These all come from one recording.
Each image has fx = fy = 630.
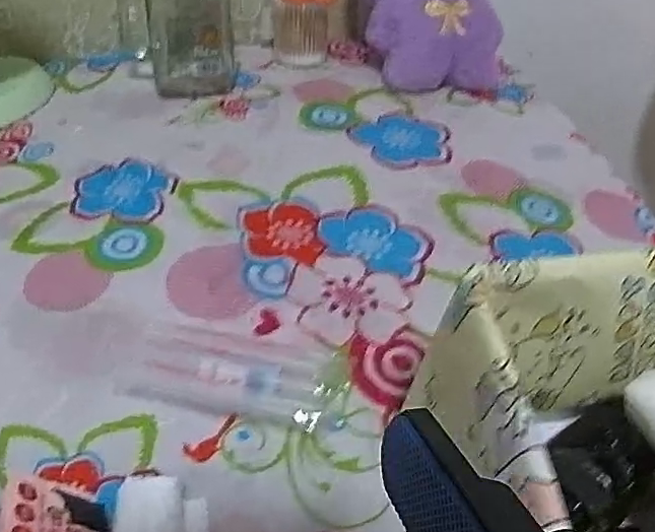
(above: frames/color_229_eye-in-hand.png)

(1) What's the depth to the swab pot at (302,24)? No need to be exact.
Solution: 573 millimetres
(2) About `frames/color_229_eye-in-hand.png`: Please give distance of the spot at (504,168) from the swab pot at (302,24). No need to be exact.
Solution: 245 millimetres
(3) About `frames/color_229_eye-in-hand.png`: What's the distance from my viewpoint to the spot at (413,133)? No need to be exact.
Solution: 499 millimetres
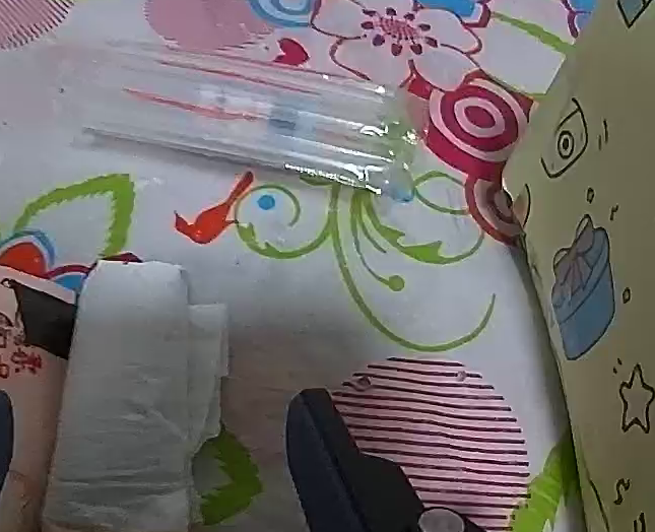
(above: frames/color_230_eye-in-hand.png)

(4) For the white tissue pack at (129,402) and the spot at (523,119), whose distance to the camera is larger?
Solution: The spot at (523,119)
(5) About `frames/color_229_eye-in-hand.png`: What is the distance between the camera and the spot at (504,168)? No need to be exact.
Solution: 466 millimetres
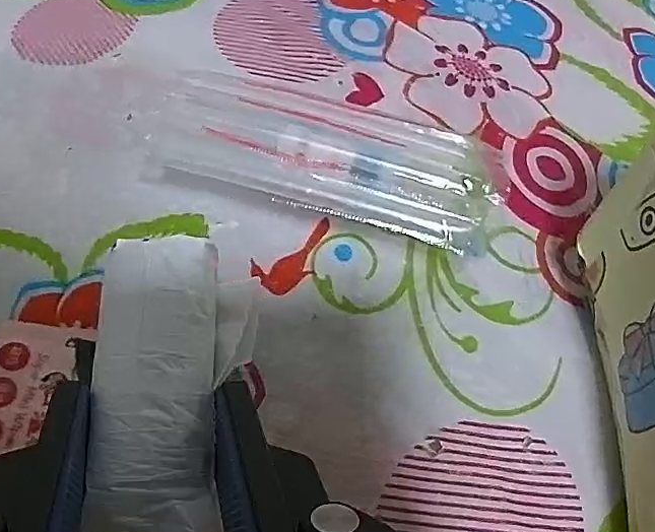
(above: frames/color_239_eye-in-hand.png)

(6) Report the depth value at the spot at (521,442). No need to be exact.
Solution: 155 millimetres
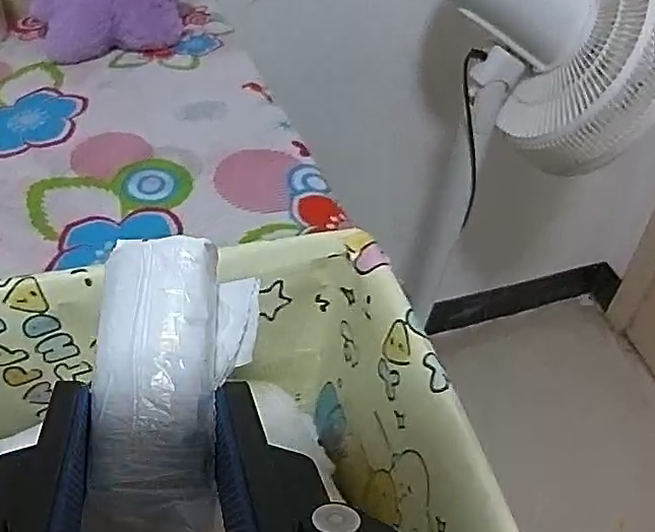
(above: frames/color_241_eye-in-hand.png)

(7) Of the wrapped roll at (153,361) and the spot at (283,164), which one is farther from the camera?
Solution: The spot at (283,164)
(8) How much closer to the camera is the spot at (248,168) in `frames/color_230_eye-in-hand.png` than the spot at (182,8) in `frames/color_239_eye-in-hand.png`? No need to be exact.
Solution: 51 millimetres
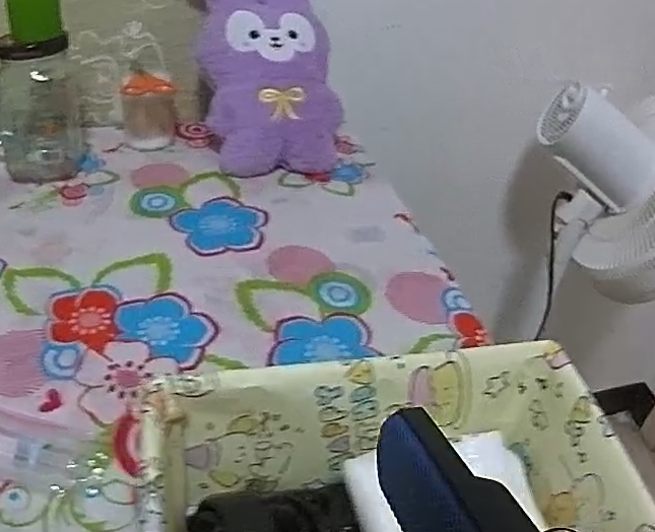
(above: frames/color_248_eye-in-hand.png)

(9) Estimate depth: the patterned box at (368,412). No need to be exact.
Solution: 274 millimetres
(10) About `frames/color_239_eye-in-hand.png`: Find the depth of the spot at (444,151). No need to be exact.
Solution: 180 millimetres
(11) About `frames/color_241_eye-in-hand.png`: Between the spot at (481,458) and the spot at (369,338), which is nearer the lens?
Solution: The spot at (481,458)
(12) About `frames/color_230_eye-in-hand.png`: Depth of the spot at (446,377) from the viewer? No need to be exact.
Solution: 158 millimetres
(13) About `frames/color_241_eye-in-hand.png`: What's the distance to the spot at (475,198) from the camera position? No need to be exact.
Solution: 1028 millimetres
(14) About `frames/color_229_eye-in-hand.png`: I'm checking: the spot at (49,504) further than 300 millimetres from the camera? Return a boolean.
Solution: False
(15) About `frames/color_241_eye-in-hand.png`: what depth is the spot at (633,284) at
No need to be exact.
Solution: 1233 millimetres
